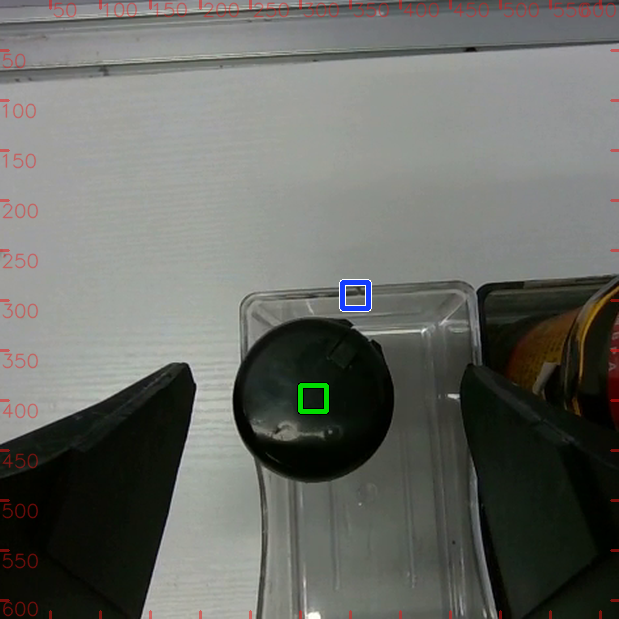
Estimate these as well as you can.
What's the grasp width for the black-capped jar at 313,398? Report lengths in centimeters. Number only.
4.0

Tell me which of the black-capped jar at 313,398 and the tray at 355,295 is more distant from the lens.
tray

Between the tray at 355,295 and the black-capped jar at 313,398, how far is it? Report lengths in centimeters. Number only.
5.8

